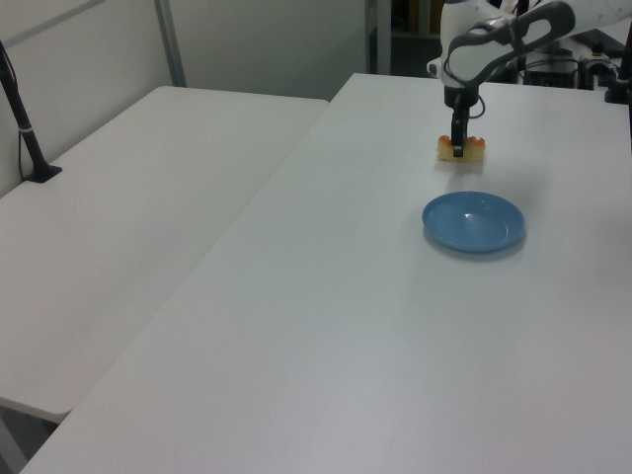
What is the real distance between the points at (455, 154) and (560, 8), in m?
0.45
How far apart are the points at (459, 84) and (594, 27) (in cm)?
32.1
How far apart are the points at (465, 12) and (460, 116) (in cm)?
23.3
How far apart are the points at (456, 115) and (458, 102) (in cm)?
3.2
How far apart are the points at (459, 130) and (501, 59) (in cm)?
25.7
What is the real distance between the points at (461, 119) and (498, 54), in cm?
26.1
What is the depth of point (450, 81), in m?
1.30
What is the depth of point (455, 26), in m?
1.22
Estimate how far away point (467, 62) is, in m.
1.14
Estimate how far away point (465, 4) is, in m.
1.19
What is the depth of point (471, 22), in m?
1.21
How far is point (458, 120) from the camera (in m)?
1.33
